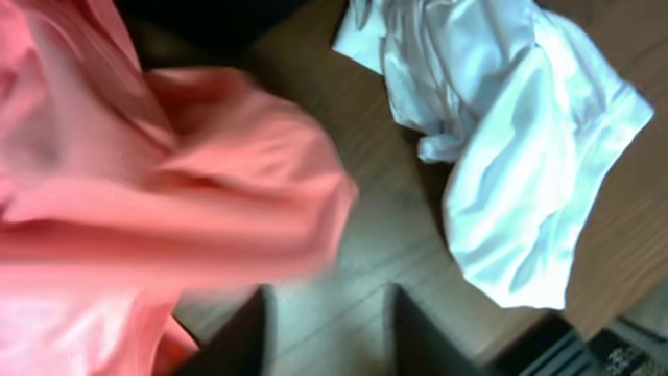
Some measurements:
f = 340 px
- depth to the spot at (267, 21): 20.1 cm.
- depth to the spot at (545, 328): 31.6 cm.
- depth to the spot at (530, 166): 19.4 cm.
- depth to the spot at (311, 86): 21.7 cm.
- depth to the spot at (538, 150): 19.0 cm.
